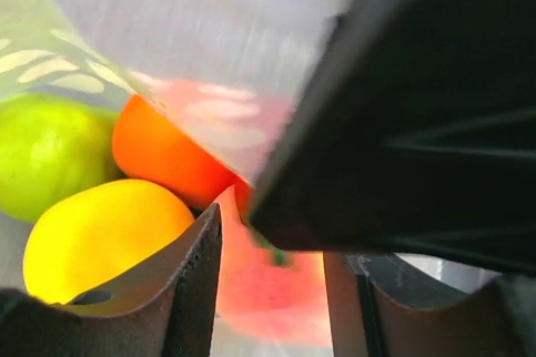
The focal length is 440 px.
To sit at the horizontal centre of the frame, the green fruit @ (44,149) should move right.
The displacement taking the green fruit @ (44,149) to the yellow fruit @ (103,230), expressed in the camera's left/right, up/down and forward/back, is 42 mm to the right, 36 mm down and 30 mm back.
